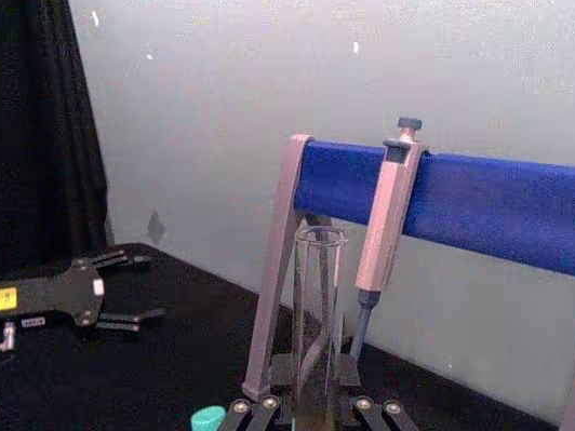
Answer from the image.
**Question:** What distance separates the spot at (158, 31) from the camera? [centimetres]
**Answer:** 73.3

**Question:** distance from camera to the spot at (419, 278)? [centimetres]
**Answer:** 48.2

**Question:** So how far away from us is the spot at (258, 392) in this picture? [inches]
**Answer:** 17.3

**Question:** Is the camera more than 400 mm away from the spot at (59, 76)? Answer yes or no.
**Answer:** yes

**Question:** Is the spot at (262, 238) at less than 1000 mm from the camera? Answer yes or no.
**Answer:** yes

